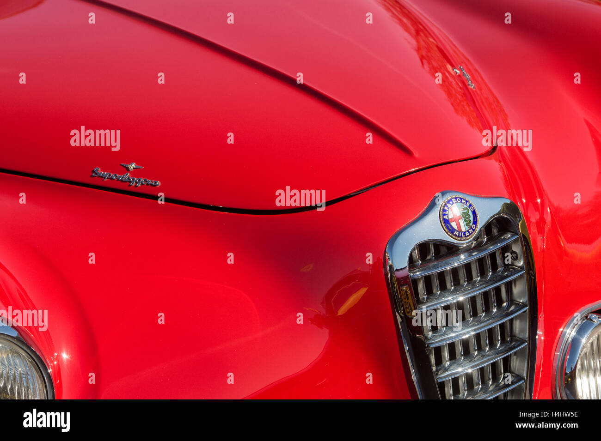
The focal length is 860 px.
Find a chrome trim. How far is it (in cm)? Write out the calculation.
Location: (468, 290)
Opposite edges: (458, 192), (468, 398)
Apparent size = √((468 - 458)² + (398 - 192)²) = 206 px
Physical size ≈ 30.1 cm
Distance = focal length · physical size / apparent size = 860 · 30.1 / 206 = 125.7 cm
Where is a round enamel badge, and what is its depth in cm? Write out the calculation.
Location: (459, 218)
Opposite edges: (450, 196), (468, 239)
Apparent size = √((468 - 450)² + (239 - 196)²) = 47 px
Physical size ≈ 6.8 cm
Distance = focal length · physical size / apparent size = 860 · 6.8 / 47 = 124.4 cm
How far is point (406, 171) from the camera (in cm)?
130.2
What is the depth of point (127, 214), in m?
1.278
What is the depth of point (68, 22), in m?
1.496
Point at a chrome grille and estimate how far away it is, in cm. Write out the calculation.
Location: (475, 313)
Opposite edges: (480, 230), (482, 398)
Apparent size = √((482 - 480)² + (398 - 230)²) = 168 px
Physical size ≈ 25.0 cm
Distance = focal length · physical size / apparent size = 860 · 25.0 / 168 = 128.0 cm
